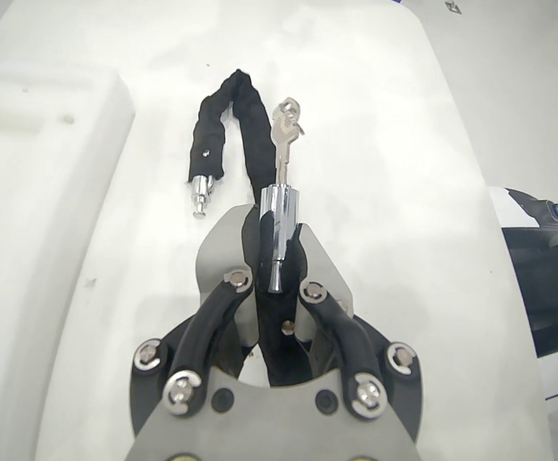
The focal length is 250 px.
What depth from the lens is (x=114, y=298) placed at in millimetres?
182

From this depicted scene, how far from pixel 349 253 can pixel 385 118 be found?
0.614 feet

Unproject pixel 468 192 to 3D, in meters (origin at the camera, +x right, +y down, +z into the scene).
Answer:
(0.224, -0.045, 0.282)

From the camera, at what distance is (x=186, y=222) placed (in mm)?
211

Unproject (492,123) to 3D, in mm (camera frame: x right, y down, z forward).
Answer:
(1268, -634, 1376)

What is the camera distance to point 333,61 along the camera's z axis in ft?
1.036

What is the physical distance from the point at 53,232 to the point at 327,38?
15.34 inches

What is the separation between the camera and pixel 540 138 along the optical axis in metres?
1.435

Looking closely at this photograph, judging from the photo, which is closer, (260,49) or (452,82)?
(260,49)

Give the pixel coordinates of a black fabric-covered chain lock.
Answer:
(249, 123)

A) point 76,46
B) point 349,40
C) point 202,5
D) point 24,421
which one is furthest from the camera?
point 349,40

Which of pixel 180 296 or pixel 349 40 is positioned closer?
pixel 180 296

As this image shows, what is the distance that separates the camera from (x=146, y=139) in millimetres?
230

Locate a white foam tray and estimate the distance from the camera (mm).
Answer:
(30,169), 169 mm

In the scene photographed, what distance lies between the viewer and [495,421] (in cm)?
19.6

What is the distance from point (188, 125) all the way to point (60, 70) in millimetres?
113

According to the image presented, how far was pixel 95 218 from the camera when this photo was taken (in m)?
0.196

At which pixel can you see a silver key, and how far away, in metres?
(283, 132), 0.129 metres

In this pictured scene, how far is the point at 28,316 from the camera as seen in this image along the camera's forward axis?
0.140 m

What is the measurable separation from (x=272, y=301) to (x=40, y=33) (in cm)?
40.2
